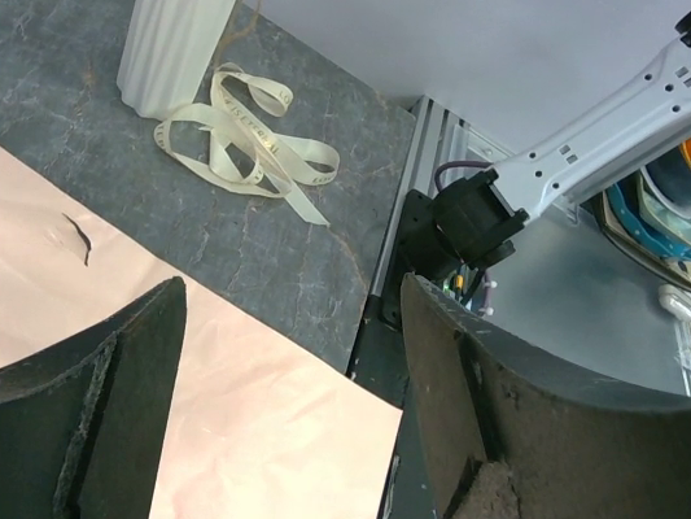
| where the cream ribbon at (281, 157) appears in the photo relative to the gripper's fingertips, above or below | above |
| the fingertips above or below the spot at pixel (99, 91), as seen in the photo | below |
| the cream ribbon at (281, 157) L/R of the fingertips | left |
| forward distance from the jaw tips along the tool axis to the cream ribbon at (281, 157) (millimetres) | 351 |
